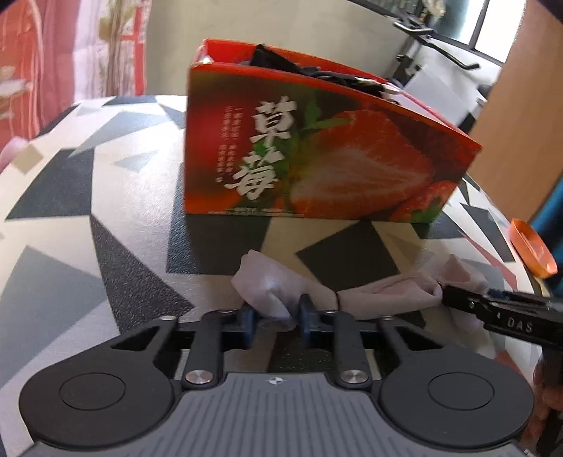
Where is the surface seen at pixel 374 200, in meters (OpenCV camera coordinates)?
(0.099, -0.038, 0.256)

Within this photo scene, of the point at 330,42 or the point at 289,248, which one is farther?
the point at 330,42

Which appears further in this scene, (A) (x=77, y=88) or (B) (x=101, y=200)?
(A) (x=77, y=88)

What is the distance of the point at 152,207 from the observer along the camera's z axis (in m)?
0.220

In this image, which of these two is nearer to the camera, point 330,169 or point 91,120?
point 330,169

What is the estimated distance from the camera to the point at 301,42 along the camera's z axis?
1.292 metres

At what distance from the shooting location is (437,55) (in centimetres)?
111.2

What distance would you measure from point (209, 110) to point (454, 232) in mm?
350

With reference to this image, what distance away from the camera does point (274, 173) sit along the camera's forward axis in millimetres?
208

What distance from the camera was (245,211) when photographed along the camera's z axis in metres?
0.233

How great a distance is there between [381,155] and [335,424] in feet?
0.714

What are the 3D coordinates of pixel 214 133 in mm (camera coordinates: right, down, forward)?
(-44, -73, 171)

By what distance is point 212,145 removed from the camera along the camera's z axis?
0.582ft

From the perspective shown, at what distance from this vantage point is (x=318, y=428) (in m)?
0.043

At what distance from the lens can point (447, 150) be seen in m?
0.219

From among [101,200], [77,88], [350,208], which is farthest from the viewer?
[77,88]

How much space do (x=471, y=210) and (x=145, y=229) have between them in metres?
0.514

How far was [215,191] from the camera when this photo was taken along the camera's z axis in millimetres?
210

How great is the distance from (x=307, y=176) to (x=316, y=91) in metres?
0.075

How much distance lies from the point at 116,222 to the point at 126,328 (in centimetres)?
9.9

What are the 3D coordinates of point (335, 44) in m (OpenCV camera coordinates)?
(0.372, -1.237, 1.327)

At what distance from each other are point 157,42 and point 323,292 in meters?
1.657

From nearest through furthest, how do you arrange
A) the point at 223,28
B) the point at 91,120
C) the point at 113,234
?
the point at 113,234
the point at 91,120
the point at 223,28
